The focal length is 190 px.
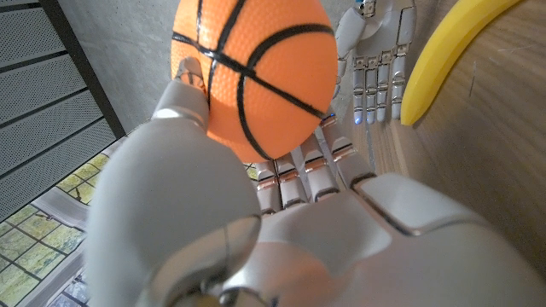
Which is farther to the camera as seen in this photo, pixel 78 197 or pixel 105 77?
pixel 105 77

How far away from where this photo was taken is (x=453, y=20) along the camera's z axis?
20.0 cm

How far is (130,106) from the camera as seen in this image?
4.134 ft

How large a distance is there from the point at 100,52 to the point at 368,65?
141.9 centimetres

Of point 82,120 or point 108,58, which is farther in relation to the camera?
point 82,120

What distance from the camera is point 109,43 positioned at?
102.4 centimetres

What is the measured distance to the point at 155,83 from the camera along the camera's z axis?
1077 mm

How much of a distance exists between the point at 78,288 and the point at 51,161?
1069mm

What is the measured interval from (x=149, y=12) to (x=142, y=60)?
249 millimetres

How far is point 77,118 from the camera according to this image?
45.84 inches

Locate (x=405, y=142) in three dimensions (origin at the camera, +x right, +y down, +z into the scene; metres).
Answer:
(0.205, -0.022, 0.284)

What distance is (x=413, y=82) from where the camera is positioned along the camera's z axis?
0.806 ft

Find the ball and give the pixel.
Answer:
(257,72)

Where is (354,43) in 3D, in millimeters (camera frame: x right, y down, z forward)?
(134, -166, 297)

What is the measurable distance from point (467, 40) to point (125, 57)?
4.468 feet

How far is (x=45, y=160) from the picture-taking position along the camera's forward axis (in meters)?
1.049

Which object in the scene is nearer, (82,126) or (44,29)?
(44,29)

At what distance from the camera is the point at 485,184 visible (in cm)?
15.1
